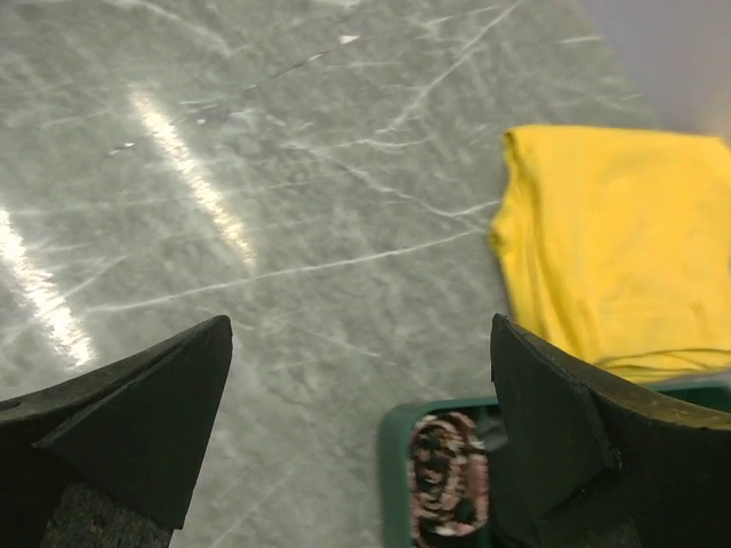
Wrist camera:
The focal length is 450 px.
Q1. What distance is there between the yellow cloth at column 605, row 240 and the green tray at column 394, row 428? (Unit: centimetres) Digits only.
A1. 28.0

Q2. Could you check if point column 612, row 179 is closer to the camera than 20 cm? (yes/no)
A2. no

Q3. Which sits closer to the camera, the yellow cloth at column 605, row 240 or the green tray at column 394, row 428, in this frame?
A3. green tray

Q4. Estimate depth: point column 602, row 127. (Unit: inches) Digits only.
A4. 19.5

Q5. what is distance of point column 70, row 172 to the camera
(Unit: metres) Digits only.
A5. 0.337

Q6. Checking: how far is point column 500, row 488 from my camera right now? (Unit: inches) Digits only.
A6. 12.6

